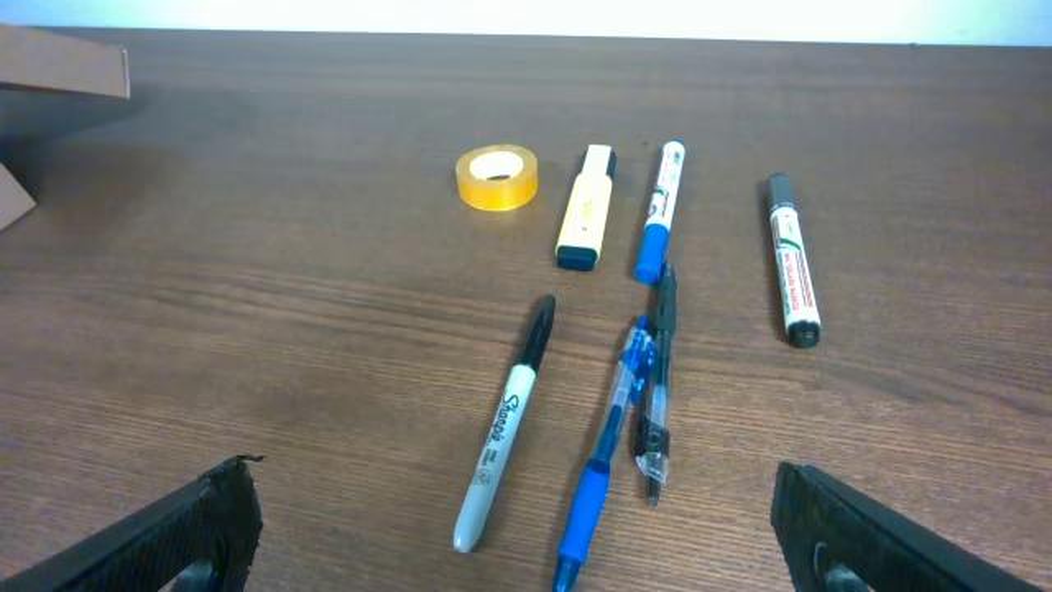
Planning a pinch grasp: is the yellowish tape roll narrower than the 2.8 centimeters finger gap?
no

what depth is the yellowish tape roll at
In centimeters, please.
37.6 centimeters from the camera.

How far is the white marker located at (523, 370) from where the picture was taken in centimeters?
The depth is 25.7 centimeters.

